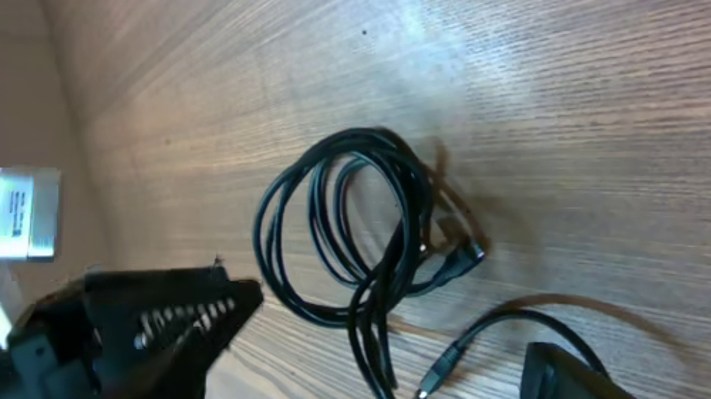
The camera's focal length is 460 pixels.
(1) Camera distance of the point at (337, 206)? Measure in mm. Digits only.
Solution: 358
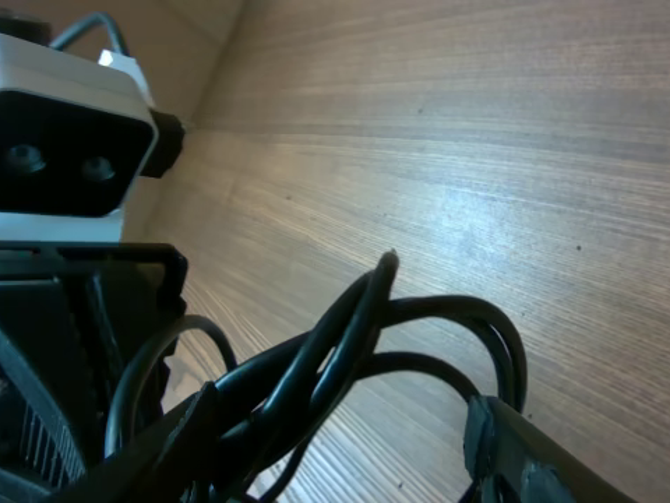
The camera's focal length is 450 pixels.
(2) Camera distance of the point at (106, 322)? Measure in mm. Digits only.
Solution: 138
